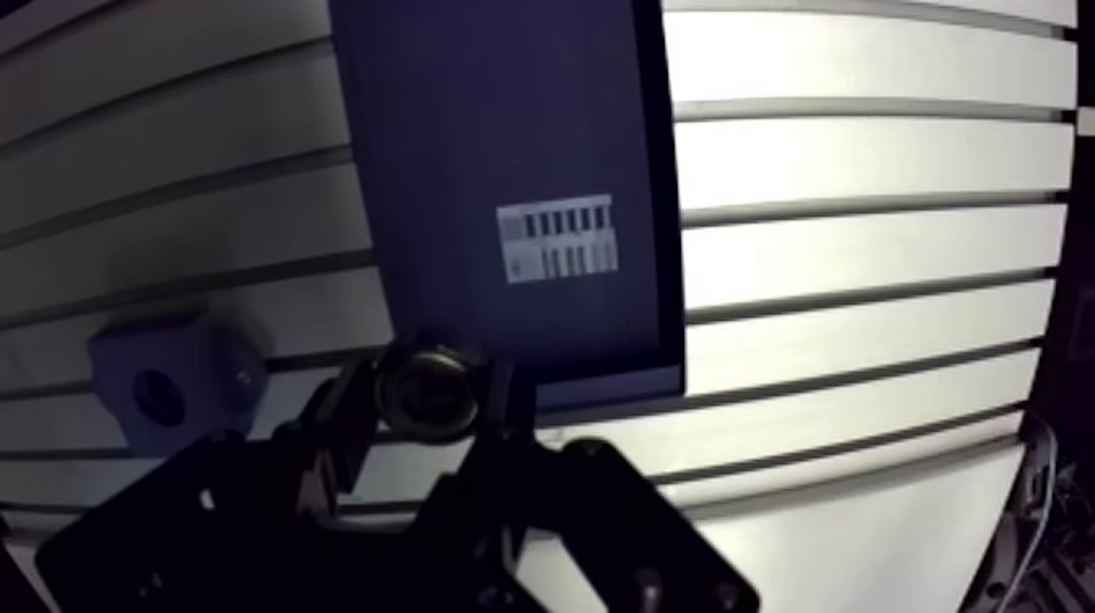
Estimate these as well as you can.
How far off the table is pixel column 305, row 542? 0.200 metres
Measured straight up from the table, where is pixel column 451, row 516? 0.194 metres
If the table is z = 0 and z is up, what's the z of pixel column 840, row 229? 0.000 metres
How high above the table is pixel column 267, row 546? 0.203 metres
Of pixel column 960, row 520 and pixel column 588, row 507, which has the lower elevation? Pixel column 960, row 520
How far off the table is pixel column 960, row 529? 0.016 metres
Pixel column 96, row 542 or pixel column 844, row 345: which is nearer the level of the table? Pixel column 844, row 345
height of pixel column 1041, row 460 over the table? 0.015 metres
